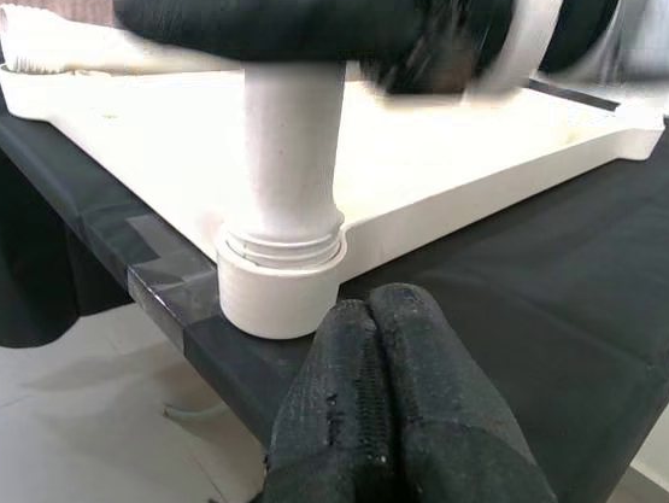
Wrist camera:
distance the surface at column 63, row 147 to the surface at column 493, row 327 (inches): 12.2
line length the surface at column 597, row 489 to the surface at column 127, row 251 (inches): 8.9
camera-nearest of the surface at column 63, row 147 and the surface at column 338, row 311: surface at column 338, row 311
excess range of the surface at column 29, row 420 relative to the surface at column 493, row 327 (inches): 27.6
